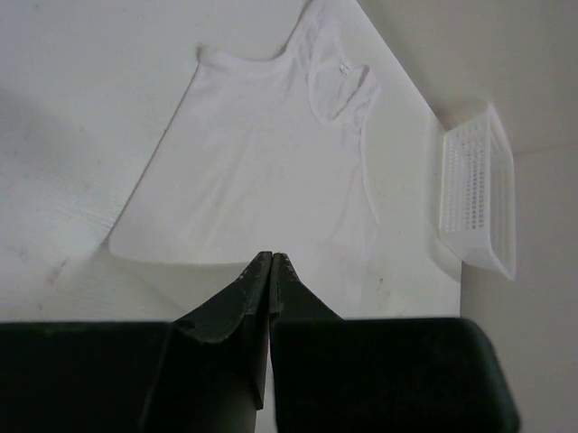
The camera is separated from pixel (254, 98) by 38.5 cm.
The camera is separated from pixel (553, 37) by 59.3 cm.
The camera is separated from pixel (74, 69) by 25.6 cm.
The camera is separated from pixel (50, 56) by 24.5 cm.
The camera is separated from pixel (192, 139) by 32.5 cm.
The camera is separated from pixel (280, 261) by 12.7 cm.
